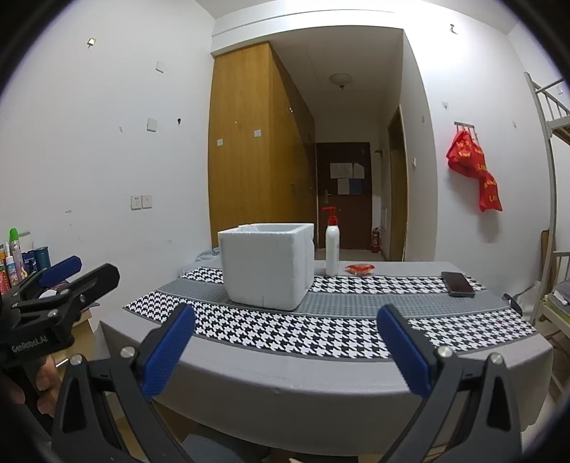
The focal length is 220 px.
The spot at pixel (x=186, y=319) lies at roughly 9 cm from the camera.
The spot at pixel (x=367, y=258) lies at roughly 340 cm from the camera.
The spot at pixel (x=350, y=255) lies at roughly 366 cm from the camera.
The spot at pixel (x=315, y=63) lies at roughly 187 cm from the camera.
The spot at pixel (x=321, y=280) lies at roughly 60 cm from the camera.
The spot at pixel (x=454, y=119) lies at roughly 106 cm from the camera.
